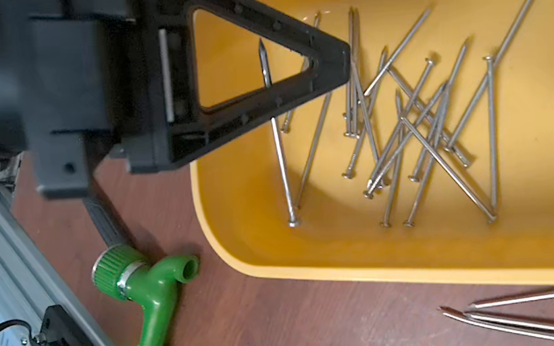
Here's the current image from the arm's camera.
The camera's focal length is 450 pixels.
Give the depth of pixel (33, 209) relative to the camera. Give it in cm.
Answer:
53.7
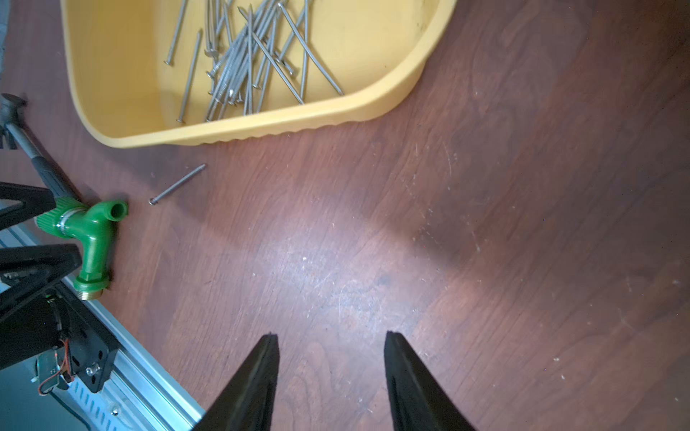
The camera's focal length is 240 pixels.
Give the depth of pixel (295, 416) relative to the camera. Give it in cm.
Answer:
20.3
